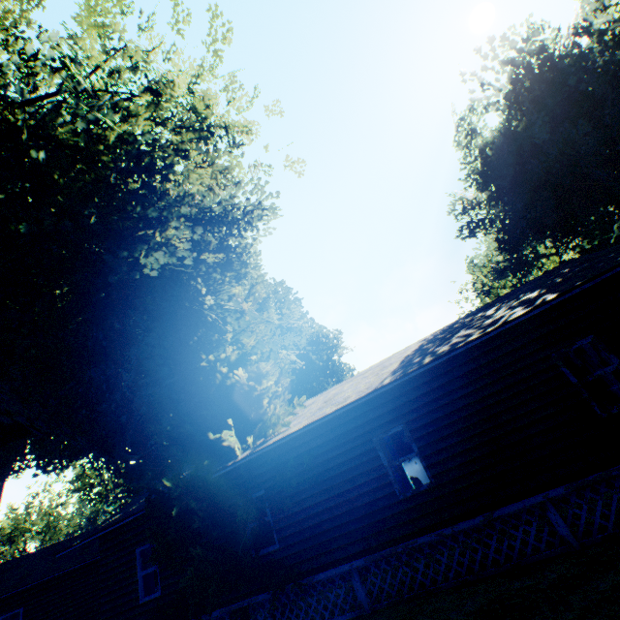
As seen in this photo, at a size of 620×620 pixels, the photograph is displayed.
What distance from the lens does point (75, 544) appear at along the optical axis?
36.6 feet

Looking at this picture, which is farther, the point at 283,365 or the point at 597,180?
the point at 597,180

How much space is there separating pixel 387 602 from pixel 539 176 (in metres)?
26.4

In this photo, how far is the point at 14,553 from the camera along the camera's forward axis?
66938mm

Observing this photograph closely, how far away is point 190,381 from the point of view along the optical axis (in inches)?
451

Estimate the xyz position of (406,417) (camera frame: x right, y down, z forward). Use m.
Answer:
(2.69, 2.99, 8.65)

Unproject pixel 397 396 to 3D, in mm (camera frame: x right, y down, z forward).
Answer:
(2521, 2493, 8914)

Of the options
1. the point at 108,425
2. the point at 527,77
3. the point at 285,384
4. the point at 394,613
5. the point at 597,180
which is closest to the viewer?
the point at 394,613

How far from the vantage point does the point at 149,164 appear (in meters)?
8.32

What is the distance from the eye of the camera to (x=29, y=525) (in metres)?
65.1

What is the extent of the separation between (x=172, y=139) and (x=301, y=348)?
17.6 meters

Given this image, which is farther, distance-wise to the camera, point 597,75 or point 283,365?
point 597,75

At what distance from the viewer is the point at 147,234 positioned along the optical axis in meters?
9.10

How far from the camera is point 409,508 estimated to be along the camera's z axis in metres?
7.97

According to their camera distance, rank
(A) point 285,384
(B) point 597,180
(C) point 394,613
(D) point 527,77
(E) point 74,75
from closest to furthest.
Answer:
1. (C) point 394,613
2. (E) point 74,75
3. (A) point 285,384
4. (B) point 597,180
5. (D) point 527,77

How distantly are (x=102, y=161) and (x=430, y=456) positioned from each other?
37.1 feet

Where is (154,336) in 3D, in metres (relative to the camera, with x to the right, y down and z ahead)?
(-5.80, 0.99, 11.55)

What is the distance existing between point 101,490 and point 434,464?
4678 cm

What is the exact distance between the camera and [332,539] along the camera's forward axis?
8.56 m

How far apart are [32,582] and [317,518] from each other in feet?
66.4

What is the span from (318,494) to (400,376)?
176 inches

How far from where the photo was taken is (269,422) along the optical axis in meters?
10.1

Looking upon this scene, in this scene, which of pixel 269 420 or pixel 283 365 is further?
pixel 283 365
